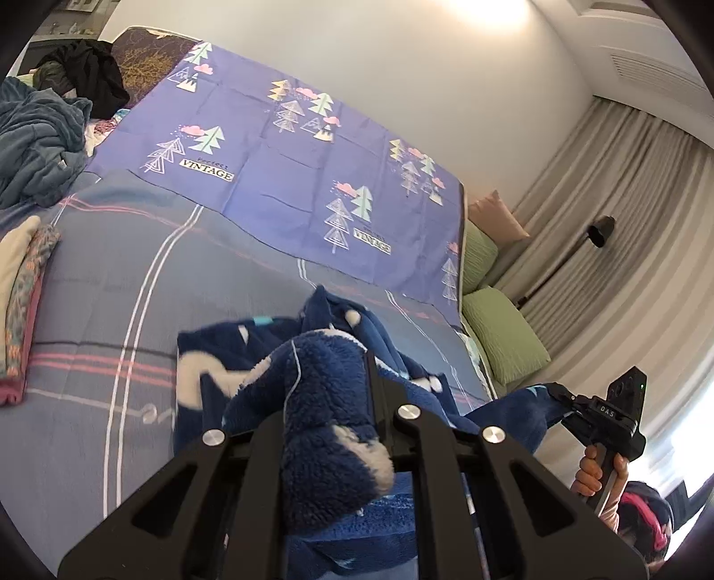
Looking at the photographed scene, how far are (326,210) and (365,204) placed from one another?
0.635 ft

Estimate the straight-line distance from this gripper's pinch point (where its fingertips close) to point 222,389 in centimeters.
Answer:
15.6

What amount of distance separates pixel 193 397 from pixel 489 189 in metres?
1.739

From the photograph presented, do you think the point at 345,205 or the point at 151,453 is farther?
the point at 345,205

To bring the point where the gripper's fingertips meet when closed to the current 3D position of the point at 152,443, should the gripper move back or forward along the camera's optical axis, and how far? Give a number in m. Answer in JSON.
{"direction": "forward", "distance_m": 0.032}

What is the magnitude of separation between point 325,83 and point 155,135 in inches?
30.21

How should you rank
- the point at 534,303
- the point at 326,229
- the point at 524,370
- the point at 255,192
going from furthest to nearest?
1. the point at 534,303
2. the point at 524,370
3. the point at 326,229
4. the point at 255,192

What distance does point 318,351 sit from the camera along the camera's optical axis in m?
0.092

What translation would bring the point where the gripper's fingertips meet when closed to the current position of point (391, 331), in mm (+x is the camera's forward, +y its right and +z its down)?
(475, 84, 55)

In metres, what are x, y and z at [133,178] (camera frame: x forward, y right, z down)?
(0.424, -0.489, -0.250)

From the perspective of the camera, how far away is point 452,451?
59mm

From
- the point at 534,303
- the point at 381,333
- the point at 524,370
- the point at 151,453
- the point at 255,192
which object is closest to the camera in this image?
the point at 151,453

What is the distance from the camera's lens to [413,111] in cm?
112.7

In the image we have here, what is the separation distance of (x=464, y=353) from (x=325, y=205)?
0.643m

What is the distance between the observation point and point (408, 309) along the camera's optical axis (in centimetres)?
85.0

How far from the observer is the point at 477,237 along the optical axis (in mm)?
1369

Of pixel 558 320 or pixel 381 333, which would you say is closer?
pixel 381 333

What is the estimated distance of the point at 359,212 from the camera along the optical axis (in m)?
0.941

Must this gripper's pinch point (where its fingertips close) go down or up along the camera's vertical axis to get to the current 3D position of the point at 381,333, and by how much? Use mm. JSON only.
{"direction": "down", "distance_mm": 38}

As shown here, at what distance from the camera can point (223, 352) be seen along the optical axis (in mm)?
254

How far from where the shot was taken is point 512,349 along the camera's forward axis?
1.085 metres

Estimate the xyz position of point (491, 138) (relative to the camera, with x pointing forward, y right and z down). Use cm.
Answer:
(126.2, 79.3, -88.3)

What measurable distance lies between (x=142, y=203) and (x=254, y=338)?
0.412 m

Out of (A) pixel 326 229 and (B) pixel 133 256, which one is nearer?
(B) pixel 133 256

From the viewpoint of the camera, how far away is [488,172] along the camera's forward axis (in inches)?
54.73

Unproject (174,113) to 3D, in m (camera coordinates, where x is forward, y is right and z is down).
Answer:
(0.632, -0.605, -0.601)

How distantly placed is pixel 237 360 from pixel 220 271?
0.668 ft
